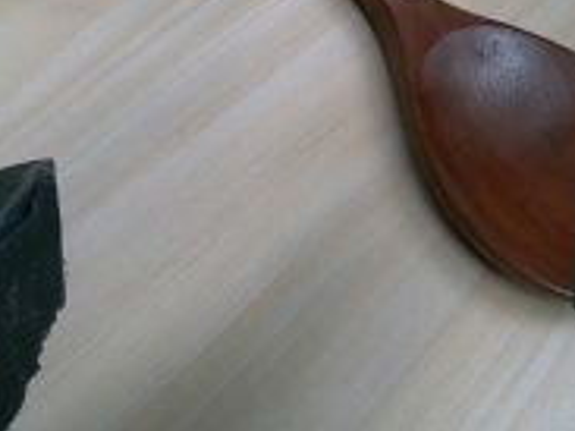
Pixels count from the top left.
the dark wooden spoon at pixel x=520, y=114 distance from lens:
19.8 centimeters
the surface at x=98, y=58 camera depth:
19.1 centimeters
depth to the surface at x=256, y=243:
17.9 centimeters
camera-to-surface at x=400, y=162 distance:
19.8 centimeters
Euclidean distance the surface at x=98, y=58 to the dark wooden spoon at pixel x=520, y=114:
12.2 centimeters
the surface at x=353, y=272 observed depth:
18.2 centimeters
